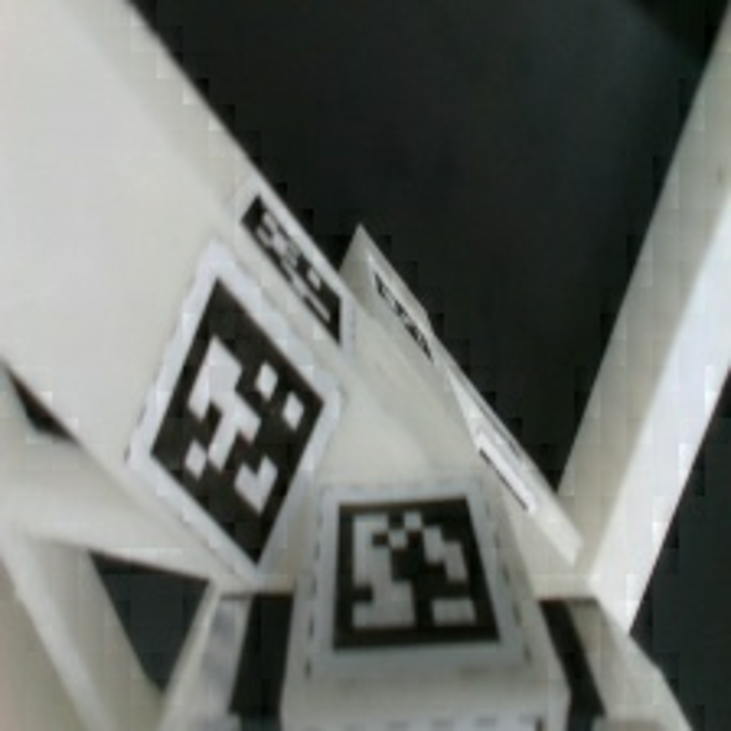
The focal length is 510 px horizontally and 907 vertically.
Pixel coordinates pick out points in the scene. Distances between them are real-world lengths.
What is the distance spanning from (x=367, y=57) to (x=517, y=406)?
0.09 metres

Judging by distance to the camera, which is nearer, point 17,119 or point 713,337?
point 17,119

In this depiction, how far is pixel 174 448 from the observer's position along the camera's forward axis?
0.288 ft

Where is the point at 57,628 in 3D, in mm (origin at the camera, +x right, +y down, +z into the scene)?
(-64, 31, 106)

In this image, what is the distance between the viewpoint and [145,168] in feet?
0.27

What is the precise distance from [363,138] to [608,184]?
0.09m

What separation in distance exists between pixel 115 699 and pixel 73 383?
55 millimetres

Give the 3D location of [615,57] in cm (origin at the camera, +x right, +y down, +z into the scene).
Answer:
(8.3, -5.8, 17.5)

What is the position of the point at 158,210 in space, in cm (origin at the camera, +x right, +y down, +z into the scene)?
(-3.5, -1.4, 8.4)

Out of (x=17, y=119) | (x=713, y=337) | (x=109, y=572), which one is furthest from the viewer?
(x=109, y=572)

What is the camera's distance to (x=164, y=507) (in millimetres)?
90

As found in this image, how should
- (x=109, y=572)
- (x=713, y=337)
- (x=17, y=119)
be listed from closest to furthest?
(x=17, y=119) < (x=713, y=337) < (x=109, y=572)

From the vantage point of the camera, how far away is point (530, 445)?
0.648 ft

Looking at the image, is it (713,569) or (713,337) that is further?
(713,569)

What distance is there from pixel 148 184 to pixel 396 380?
0.05 metres

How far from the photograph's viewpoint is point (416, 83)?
0.17m

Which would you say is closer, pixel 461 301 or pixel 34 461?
pixel 34 461

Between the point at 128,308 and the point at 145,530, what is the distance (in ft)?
0.07

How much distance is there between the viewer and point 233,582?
3.79 inches

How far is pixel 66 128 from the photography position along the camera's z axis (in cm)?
8.1

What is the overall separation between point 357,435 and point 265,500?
0.059 feet

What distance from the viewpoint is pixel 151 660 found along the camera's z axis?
7.93 inches

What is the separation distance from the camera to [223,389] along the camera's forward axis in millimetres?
90
